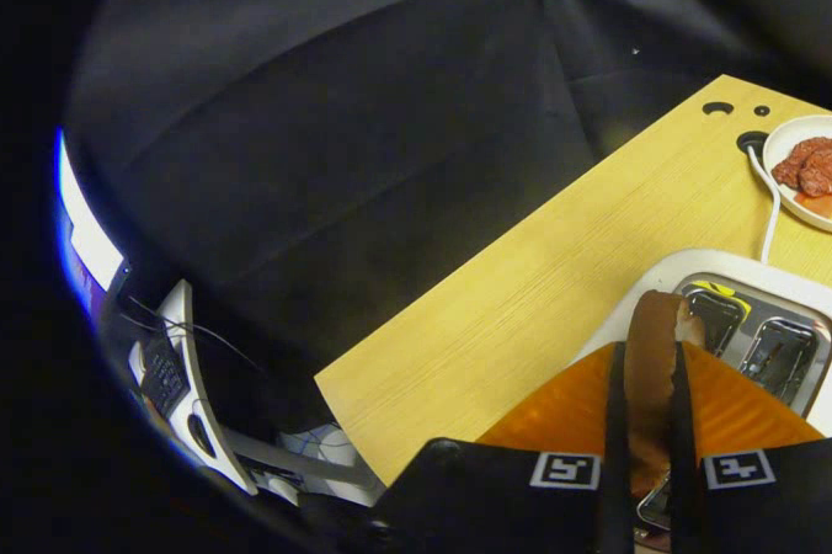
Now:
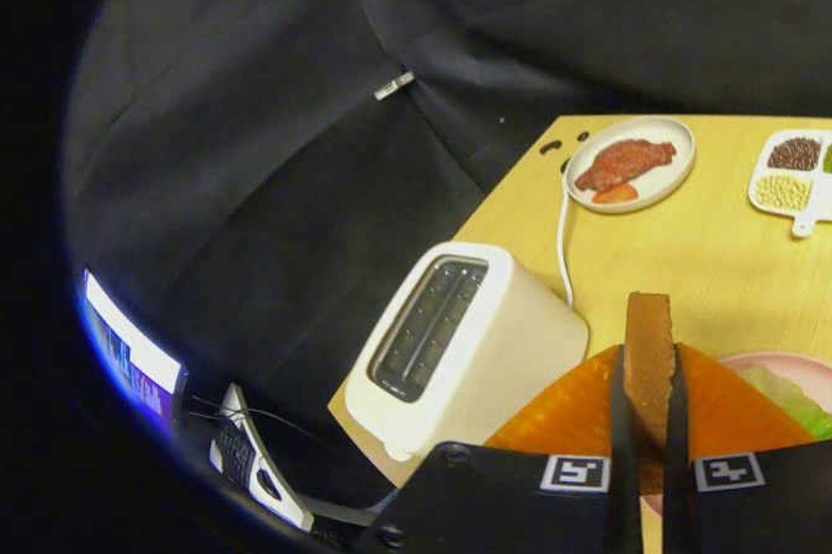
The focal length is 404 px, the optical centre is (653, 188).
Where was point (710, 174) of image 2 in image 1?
out of view
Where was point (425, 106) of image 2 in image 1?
[551, 5]
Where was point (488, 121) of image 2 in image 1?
[616, 46]
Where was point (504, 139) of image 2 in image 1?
[629, 72]
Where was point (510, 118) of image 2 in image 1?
[645, 52]
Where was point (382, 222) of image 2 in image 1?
[448, 130]
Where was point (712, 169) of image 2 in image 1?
out of view
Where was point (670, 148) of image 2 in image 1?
out of view
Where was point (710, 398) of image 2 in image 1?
on the gripper
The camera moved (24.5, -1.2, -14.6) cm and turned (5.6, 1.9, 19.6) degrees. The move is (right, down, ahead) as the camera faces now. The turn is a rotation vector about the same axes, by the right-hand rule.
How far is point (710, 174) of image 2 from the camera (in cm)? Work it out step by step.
Same point in image 1: out of view, so can't triangulate
Depth: about 58.2 cm
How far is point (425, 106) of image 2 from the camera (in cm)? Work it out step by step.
Same point in image 1: (551, 5)
Lens distortion: too large to triangulate
Depth: about 93.3 cm
